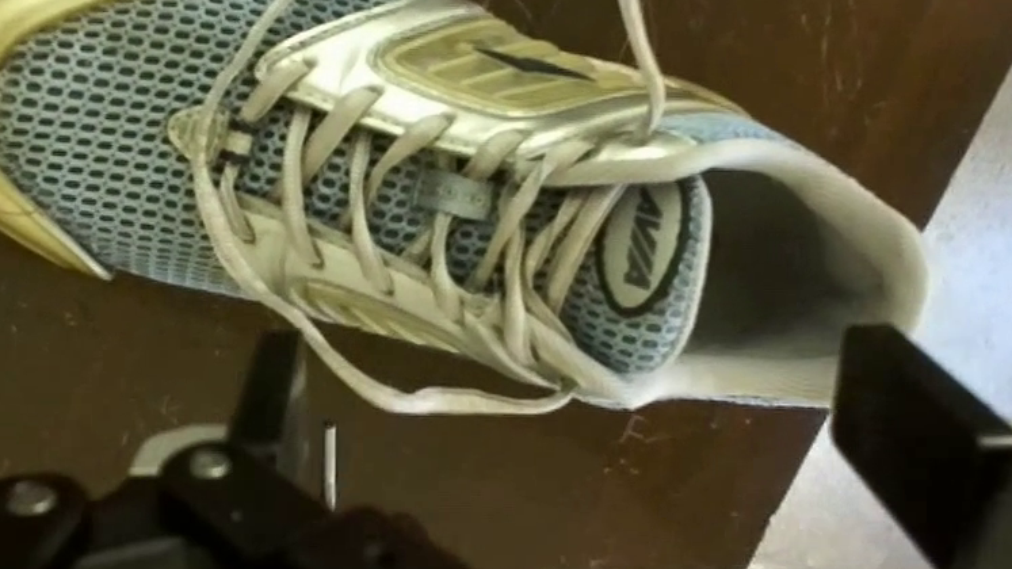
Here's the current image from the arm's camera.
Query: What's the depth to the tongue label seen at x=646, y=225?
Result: About 22.7 centimetres
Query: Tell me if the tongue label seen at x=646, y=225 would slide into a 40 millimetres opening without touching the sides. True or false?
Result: True
